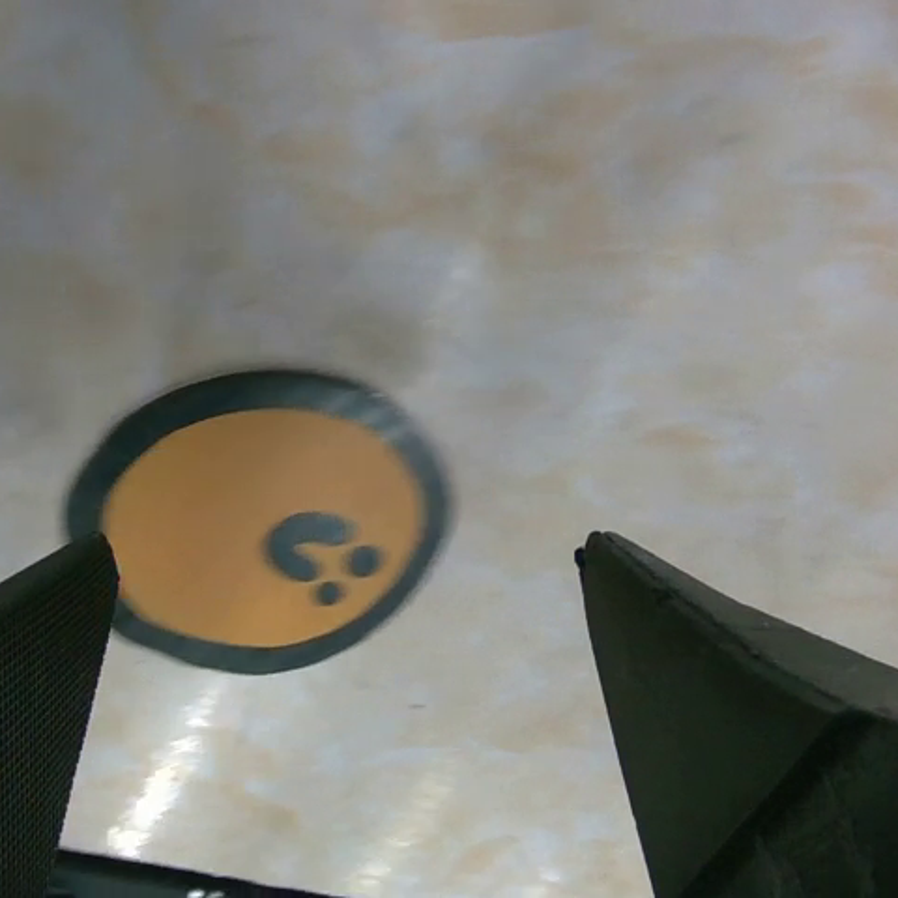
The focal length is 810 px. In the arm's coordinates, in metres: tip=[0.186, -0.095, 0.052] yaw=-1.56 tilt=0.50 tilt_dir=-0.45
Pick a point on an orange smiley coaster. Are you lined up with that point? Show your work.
Orange smiley coaster: pixel (260, 491)
Where the gripper would land: (303, 456)
Gap right in the picture: about -0.010 m
Gap up in the picture: about -0.008 m
Picture right, in the arm's axes = (cos(yaw), sin(yaw)) = (cos(-1.56), sin(-1.56)) = (0.011, -1.000)
Picture up, in the arm's axes = (-sin(yaw), cos(yaw)) = (1.000, 0.011)
Move = gap right * picture right + gap up * picture up = -0.010 * (0.011, -1.000) + (-0.008) * (1.000, 0.011) = (-0.008, 0.010) m
Goal = tip + move = (0.186, -0.095) + (-0.008, 0.010) = (0.178, -0.085) m
Length of the move = sqrt((-0.008)^2 + 0.010^2) = 0.013 m
Lined up (within 0.02 m)? 0.013 < 0.02, so yes
